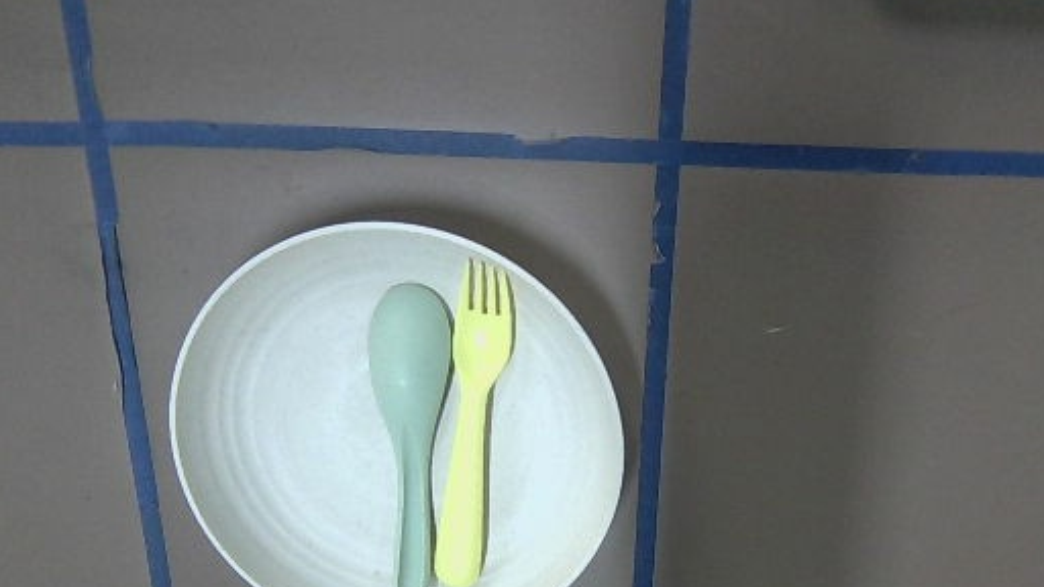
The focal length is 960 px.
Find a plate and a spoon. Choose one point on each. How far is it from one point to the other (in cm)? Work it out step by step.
Plate: at (284, 465), depth: about 44.6 cm
Spoon: at (410, 318), depth: about 41.2 cm
Gap across the image: about 9.3 cm
Depth gap = 44.6 - 41.2 = 3.4 cm
Total distance = sqrt(gap across the image^2 + depth gap^2) = sqrt(9.3^2 + 3.4^2) = 9.9 cm
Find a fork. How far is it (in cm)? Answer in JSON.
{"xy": [484, 314], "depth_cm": 41.1}
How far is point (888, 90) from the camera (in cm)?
38.3
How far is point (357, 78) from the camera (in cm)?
38.6
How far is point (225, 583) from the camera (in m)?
0.476
